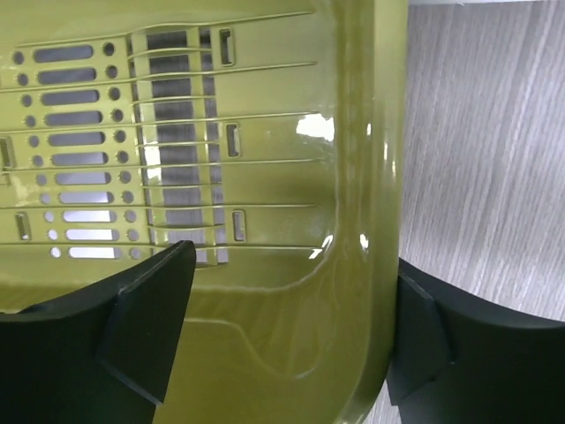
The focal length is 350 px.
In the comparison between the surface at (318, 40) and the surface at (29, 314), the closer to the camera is the surface at (29, 314).
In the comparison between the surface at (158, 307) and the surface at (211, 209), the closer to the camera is the surface at (158, 307).
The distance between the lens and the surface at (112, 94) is 25.2 cm.
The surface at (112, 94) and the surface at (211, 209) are 11.1 cm apart.
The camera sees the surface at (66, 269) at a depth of 28.0 cm.
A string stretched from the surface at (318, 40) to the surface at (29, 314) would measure 21.5 cm.
